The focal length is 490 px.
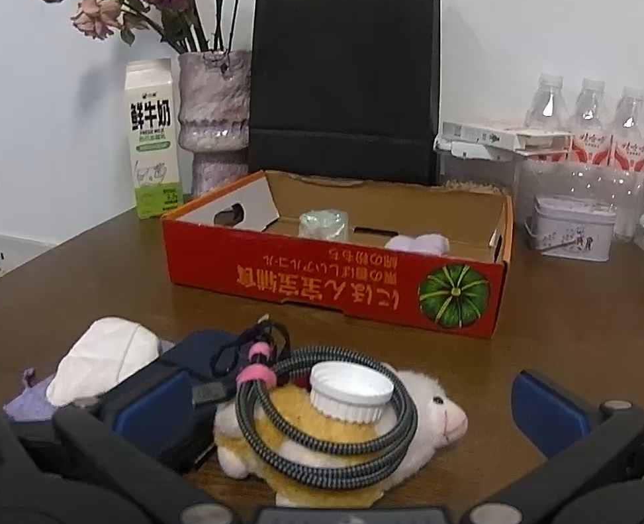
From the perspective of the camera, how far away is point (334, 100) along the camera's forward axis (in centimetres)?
61.6

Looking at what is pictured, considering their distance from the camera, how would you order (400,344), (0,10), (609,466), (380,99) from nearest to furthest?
(609,466) < (400,344) < (380,99) < (0,10)

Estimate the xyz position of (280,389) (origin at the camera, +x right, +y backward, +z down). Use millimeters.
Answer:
(-21, -242, 64)

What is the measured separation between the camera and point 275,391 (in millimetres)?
239

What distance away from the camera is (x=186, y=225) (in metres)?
0.457

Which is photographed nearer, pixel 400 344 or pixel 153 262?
pixel 400 344

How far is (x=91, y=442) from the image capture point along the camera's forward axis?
7.3 centimetres

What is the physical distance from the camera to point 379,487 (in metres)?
0.224

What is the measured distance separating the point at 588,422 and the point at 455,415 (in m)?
0.178

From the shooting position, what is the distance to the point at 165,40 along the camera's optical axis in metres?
0.642

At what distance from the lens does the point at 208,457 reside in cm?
27.1

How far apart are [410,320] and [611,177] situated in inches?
15.64

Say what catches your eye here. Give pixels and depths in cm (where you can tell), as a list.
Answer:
- small tin [574,226]: 54.5 cm
- white bottle cap [351,392]: 22.7 cm
- tissue pack [104,369]: 32.6 cm
- coiled braided cable [326,449]
- red cardboard box [333,286]: 42.6 cm
- clear tape roll [324,224]

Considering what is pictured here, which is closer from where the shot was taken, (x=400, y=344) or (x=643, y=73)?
(x=400, y=344)

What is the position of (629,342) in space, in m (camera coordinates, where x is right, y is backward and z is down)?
(0.275, -0.377, 0.074)

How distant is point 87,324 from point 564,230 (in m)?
0.540

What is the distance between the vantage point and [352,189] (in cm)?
62.5

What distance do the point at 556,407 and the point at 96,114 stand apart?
98.4 centimetres
